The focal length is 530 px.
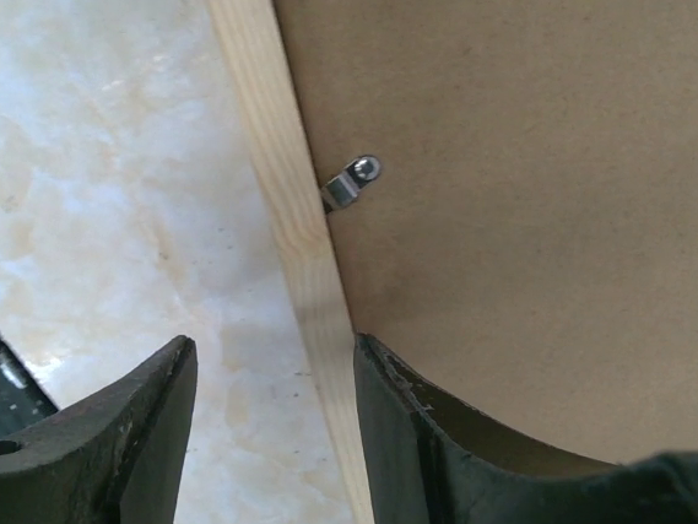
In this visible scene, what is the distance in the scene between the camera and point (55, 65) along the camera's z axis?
0.442 ft

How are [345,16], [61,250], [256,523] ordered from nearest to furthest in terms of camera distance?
[345,16]
[61,250]
[256,523]

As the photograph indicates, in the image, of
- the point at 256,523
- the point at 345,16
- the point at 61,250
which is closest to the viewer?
the point at 345,16

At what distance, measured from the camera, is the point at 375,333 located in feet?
0.53

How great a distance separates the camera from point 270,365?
175 millimetres

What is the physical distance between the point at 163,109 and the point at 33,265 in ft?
0.21

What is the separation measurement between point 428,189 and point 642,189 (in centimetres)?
6.0

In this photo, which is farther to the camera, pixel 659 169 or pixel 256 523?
pixel 256 523

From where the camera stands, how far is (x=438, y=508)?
0.07 m

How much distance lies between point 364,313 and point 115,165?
0.09 m

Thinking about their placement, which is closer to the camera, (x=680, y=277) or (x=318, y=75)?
(x=318, y=75)

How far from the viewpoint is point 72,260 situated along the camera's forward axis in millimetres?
155

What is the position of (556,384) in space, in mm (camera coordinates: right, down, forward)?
(66, 40, 178)

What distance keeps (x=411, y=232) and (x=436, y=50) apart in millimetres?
47

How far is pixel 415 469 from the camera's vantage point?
8.2 cm

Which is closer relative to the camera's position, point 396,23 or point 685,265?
point 396,23

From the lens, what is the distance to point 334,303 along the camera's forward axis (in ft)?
0.52

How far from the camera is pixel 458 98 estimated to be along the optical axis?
140mm

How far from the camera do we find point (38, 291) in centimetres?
15.8

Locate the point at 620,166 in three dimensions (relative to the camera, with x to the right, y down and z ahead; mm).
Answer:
(73, -26, 152)

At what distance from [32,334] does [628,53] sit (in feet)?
0.63

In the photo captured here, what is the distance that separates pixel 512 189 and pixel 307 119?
0.06 m

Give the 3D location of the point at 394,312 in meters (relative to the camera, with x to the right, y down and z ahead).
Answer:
(0.013, 0.015, 0.161)
